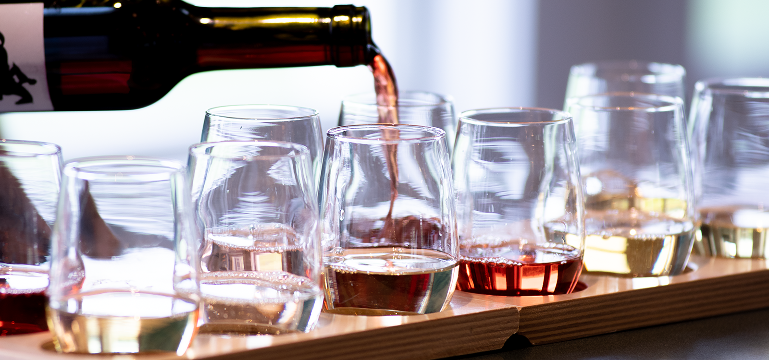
Input: Assess if the stemless wine glass at (123, 258) is at a larger distance from the camera than the spot at (629, 228). Answer yes or no.
Output: no
Input: Is the gap between the camera and the amber colored wine at (123, 322) smaller than 40 centimetres? Answer yes or no.
Output: no
Input: I want the depth gap: how far behind the glass rim at (244, 143) is the spot at (633, 151)? Roughly is fine. Tell me briefly.
Output: It's 16 centimetres farther away.
Input: For this image, determine the depth of the spot at (398, 178). Roughly is fine. Tell me briefly.
Output: Its depth is about 68 centimetres.
Input: If I'm looking through this camera, how far away is the spot at (338, 148)? Roughly is fine. Tell me briefly.
Output: The spot at (338, 148) sits about 69 centimetres away.
